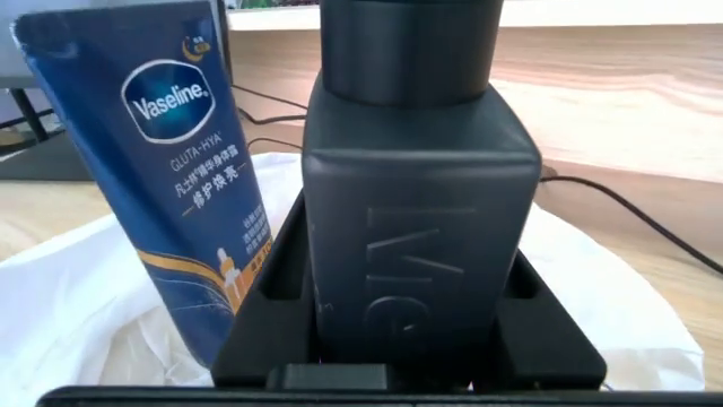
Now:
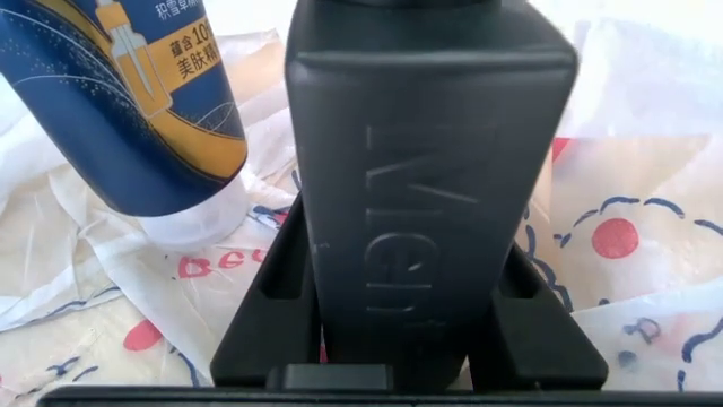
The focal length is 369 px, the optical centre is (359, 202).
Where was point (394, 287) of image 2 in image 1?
on the gripper
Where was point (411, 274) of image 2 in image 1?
on the gripper
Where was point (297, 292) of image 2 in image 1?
on the gripper
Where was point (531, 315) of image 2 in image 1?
on the gripper
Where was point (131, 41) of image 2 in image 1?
[233, 284]
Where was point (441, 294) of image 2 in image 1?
on the gripper
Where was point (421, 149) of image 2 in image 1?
on the gripper
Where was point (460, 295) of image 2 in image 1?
on the gripper
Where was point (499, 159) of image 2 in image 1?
on the gripper
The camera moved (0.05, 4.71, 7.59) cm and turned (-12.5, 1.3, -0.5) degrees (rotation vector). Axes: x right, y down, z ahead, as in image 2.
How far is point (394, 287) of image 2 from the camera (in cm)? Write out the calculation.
Match in image 1: it moves with the camera, so can't triangulate
Depth ≈ 7.1 cm
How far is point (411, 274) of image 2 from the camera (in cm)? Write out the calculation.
Match in image 1: it moves with the camera, so can't triangulate
Depth ≈ 6.8 cm
